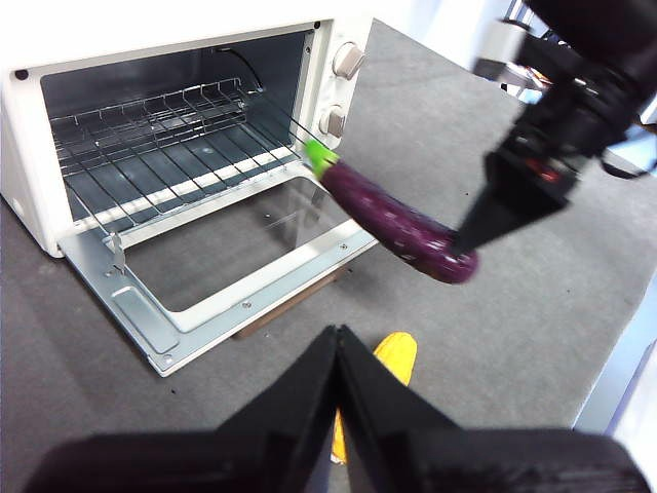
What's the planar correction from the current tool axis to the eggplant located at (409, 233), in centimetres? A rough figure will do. right: 6, down: 5
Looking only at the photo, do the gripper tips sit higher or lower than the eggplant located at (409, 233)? lower
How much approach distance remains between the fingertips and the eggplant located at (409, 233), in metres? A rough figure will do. 0.24
